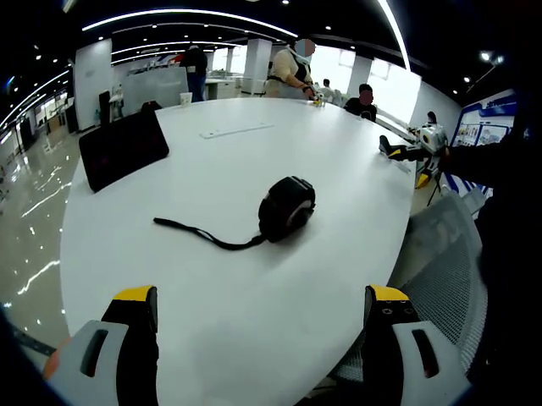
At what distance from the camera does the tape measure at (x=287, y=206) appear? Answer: Approximately 22.3 cm
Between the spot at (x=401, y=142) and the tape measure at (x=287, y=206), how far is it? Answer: Approximately 157.1 cm
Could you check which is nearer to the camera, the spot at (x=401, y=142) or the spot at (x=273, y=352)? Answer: The spot at (x=273, y=352)
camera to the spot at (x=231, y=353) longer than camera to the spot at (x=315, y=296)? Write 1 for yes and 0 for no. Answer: 0
